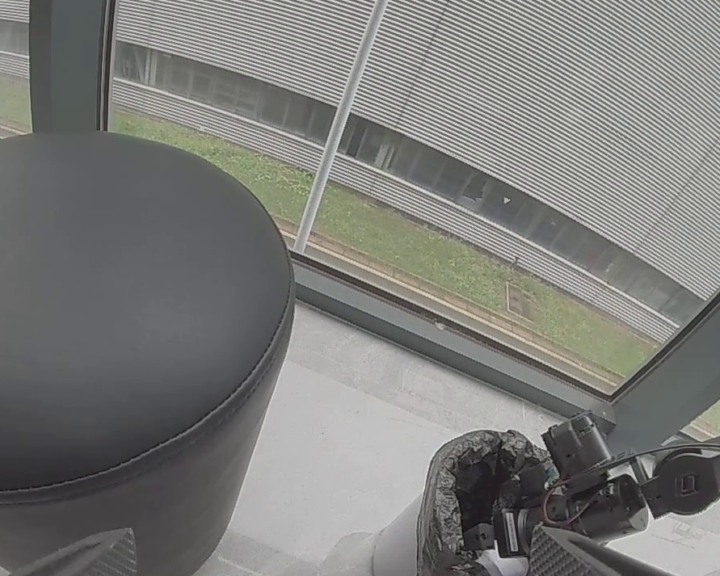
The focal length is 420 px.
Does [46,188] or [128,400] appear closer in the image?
[128,400]

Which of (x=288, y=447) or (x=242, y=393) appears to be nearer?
(x=242, y=393)

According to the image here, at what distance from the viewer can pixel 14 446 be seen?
12.6 cm

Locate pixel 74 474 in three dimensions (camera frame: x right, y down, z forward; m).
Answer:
(-0.112, 0.072, 0.133)

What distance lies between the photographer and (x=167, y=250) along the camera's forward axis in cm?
23.0

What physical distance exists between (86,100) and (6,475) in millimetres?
898

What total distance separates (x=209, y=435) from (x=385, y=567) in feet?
1.493

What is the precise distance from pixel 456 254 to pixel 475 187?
0.145 meters

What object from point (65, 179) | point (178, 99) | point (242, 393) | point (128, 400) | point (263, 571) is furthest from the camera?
point (178, 99)

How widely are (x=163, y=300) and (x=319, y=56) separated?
63.5cm

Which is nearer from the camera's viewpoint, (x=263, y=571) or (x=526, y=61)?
(x=263, y=571)

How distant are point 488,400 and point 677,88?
708 mm

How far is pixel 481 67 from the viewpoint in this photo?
2.111 ft

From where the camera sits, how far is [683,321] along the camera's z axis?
0.805 metres

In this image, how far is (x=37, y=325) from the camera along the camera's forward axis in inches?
6.35

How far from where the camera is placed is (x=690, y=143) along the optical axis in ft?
2.034

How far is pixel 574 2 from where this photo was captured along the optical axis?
1.817ft

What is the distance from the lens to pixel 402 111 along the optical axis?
71.6 centimetres

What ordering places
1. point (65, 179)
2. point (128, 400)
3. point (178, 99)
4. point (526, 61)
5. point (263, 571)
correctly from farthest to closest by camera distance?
point (178, 99)
point (526, 61)
point (263, 571)
point (65, 179)
point (128, 400)

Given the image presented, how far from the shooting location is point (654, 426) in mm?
794

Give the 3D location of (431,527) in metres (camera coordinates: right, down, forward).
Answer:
(0.077, 0.244, 0.387)

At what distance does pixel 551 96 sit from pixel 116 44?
835 millimetres

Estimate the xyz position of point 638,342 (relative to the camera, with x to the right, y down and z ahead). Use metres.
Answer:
(0.635, 0.111, 0.854)
